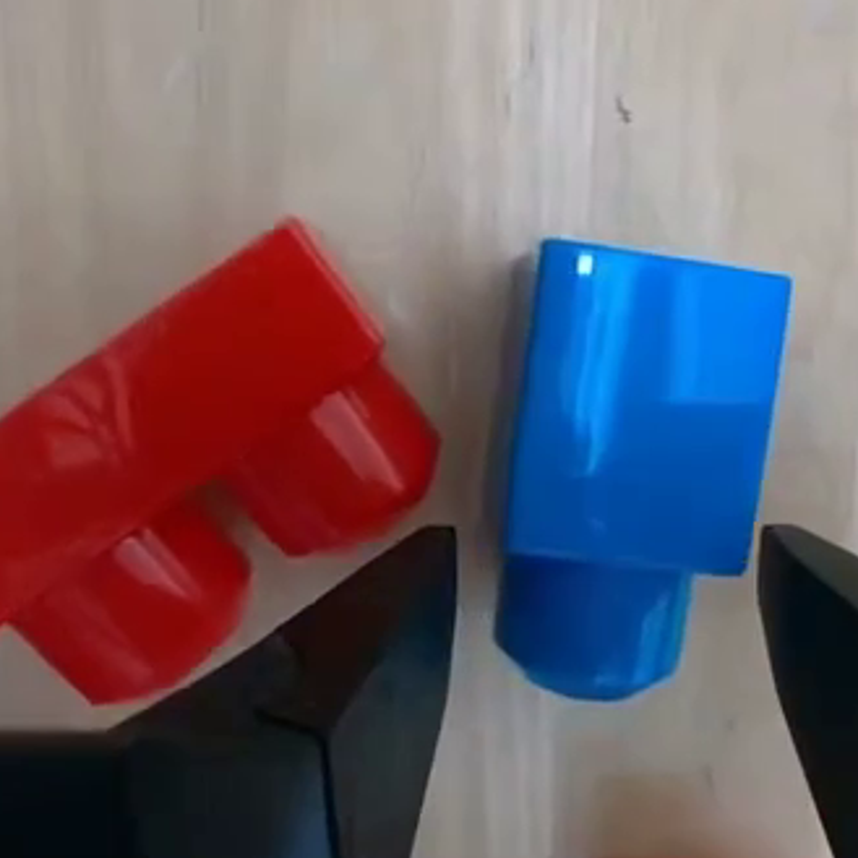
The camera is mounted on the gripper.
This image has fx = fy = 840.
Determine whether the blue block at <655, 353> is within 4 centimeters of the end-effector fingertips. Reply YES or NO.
YES.
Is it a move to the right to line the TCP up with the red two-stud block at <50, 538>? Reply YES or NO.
NO.
